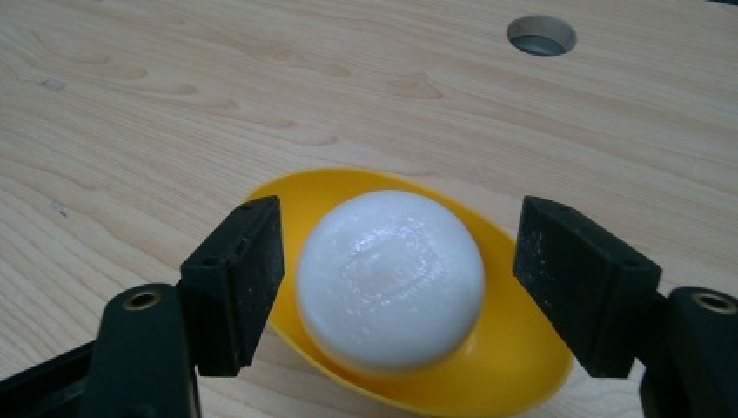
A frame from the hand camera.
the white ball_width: 6 cm
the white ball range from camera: 12 cm
